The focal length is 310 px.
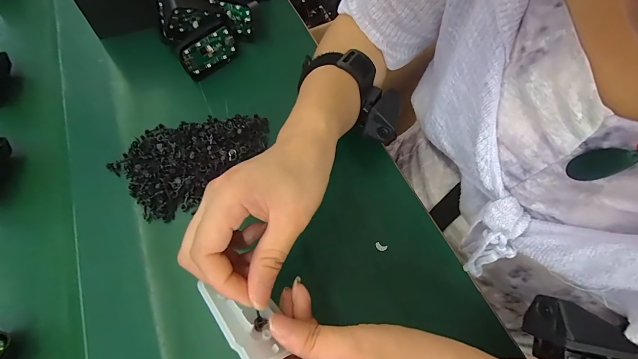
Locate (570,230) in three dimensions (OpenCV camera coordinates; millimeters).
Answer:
(156, 32, 193)

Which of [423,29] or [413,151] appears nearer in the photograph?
[423,29]

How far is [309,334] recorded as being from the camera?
0.18 m

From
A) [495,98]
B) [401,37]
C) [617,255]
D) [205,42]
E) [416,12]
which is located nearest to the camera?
[617,255]

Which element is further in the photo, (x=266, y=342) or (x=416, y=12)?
(x=416, y=12)

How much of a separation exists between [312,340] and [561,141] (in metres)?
0.18

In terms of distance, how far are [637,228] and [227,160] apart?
297 mm

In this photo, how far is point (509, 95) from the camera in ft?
0.66

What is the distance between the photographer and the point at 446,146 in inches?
10.85

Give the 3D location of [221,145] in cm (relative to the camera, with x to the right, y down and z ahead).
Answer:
(-9.8, -3.4, 31.0)

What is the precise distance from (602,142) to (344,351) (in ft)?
0.58

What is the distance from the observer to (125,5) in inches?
14.71

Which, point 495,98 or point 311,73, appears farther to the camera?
point 311,73

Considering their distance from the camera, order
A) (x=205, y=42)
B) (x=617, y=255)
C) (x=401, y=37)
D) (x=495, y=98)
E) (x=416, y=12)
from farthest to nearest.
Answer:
(x=205, y=42)
(x=401, y=37)
(x=416, y=12)
(x=495, y=98)
(x=617, y=255)

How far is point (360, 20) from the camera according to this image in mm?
299

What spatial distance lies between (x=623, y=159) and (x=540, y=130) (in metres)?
0.04

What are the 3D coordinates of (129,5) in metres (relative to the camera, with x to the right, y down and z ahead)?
(-0.229, -0.211, 0.376)

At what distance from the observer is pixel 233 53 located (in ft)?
1.23

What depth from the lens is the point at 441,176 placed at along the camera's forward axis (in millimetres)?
323

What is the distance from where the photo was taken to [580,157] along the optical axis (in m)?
0.18

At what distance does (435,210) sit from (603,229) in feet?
0.48

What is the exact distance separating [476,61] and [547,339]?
0.619ft

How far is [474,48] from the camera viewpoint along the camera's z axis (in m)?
0.21
